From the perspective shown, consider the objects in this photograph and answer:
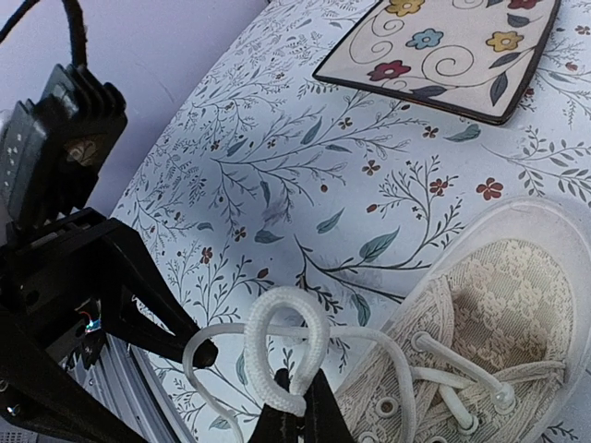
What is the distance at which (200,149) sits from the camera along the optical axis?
418 millimetres

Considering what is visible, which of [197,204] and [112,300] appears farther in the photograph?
[197,204]

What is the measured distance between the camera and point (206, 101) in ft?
1.628

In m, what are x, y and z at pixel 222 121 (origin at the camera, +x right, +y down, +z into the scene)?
(-0.105, -0.138, 0.419)

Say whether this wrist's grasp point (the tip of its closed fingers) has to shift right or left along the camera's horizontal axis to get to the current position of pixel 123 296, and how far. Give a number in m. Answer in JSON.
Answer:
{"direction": "left", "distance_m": 0.092}

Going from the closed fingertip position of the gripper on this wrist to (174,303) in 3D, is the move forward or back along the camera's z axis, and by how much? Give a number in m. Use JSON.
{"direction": "forward", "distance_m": 0.046}

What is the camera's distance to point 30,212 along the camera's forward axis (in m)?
0.080

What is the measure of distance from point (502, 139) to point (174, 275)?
329 mm

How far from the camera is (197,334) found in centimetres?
13.7

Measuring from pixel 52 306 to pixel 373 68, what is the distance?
304 mm

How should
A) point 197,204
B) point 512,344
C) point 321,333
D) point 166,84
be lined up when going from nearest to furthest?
point 321,333, point 512,344, point 197,204, point 166,84

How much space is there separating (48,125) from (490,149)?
23.3 centimetres

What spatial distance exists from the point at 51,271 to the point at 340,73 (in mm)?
288

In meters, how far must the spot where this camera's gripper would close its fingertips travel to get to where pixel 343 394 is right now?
0.040

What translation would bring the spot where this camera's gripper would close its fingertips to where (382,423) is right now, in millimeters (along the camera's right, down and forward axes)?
(31, 26, 7)

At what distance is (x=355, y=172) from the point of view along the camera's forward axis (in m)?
0.244

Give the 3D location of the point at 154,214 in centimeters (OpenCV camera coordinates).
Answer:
(-20.0, -0.8, 41.3)

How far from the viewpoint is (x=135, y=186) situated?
0.513 metres

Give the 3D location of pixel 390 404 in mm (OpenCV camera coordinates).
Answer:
(36, 72, 105)

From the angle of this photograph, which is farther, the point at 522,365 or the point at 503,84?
the point at 503,84

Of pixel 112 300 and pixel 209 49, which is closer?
pixel 112 300

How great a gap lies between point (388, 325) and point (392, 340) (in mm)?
11

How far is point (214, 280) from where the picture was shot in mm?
280

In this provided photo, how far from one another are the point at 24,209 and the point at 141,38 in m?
0.623

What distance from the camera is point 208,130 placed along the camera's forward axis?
1.416 feet

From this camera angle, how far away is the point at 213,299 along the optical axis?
0.884 feet

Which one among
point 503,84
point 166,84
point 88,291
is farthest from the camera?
point 166,84
